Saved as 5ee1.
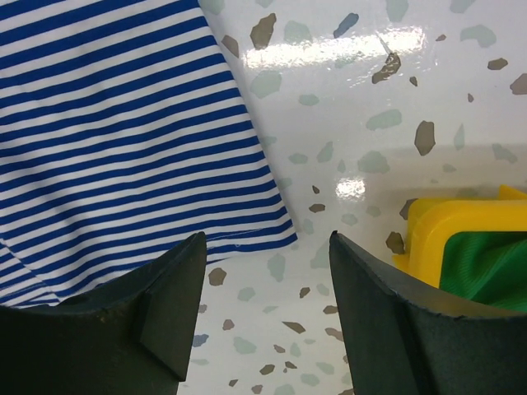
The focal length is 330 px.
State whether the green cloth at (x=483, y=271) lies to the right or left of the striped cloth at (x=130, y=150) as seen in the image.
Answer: right
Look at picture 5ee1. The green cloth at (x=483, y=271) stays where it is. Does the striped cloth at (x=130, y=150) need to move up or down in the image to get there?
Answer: down
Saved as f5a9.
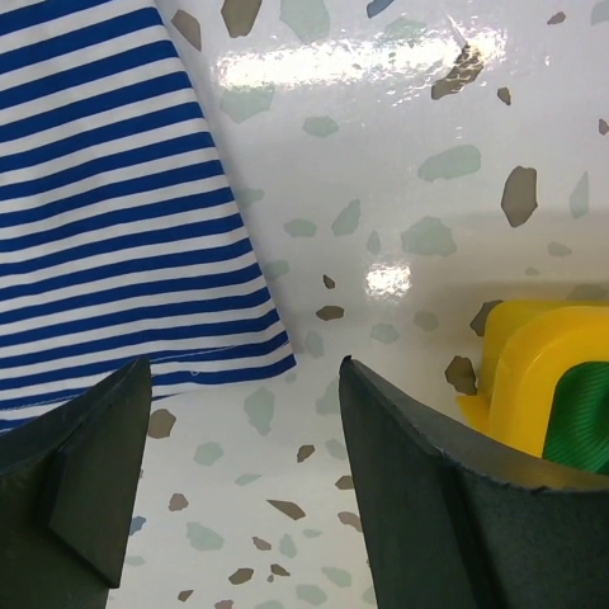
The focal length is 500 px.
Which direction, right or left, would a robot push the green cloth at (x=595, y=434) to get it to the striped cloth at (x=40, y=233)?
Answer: left
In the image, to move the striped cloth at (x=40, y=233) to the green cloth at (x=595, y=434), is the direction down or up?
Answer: down
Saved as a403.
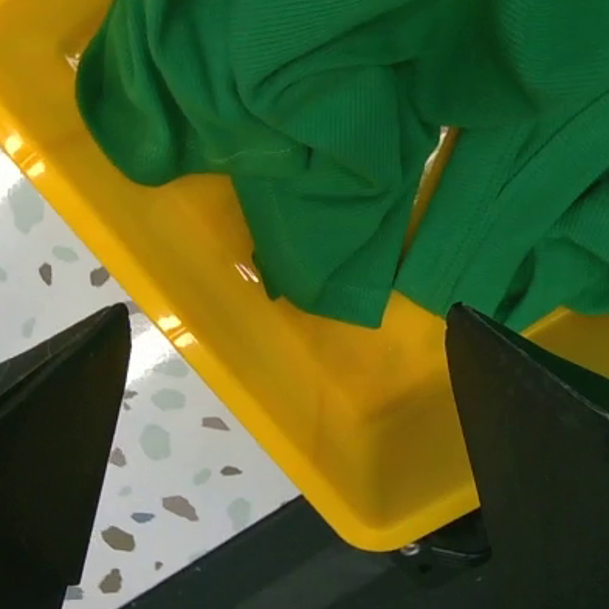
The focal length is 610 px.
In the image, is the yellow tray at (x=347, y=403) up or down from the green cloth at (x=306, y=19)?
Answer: down
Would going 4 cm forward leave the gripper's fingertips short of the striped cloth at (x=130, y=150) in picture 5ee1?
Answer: Yes
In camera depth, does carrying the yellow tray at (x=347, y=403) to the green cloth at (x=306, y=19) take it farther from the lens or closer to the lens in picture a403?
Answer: closer
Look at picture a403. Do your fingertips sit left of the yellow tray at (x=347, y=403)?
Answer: Yes
